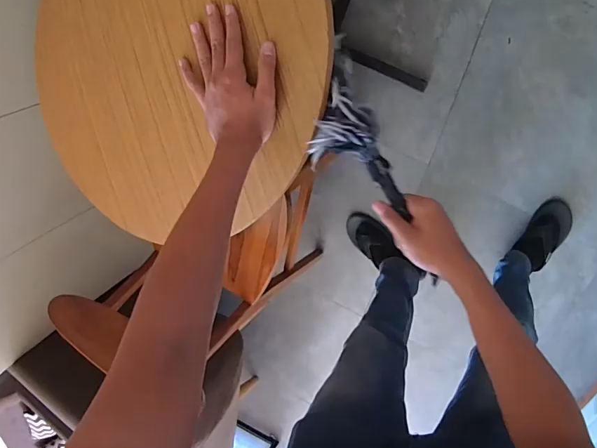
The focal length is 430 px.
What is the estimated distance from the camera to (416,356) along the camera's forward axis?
1.501m

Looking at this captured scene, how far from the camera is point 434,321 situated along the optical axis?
140.3 centimetres

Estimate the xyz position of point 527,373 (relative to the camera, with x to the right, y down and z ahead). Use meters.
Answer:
(0.249, 0.162, 0.404)

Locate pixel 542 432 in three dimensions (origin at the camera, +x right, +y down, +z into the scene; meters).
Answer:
(0.254, 0.218, 0.363)

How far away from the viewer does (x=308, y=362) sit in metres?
1.714

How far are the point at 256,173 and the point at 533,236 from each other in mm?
812

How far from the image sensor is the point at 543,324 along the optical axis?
3.852 feet

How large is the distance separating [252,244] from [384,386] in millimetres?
443

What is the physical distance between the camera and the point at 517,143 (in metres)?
1.015

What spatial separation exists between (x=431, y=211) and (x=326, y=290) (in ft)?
3.397

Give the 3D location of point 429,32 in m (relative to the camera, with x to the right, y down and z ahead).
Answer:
(0.332, -0.503, 1.012)

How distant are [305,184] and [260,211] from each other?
511 millimetres

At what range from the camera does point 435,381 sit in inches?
57.26

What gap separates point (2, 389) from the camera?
1995 mm

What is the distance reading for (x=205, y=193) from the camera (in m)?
0.429

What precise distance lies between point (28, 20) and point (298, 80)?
59.8 cm

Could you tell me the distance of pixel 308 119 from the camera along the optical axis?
1.599ft
